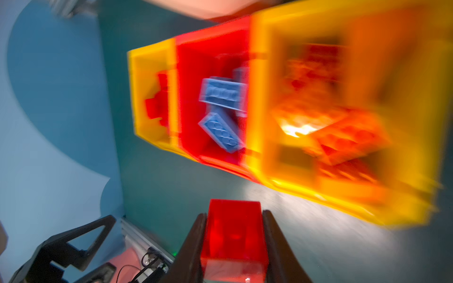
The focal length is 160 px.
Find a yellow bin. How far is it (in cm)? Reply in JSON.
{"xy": [151, 59], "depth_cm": 28.2}
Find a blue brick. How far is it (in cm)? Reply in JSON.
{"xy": [224, 93], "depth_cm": 20.9}
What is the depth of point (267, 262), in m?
0.060
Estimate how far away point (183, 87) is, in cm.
22.1
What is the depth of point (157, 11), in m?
0.330
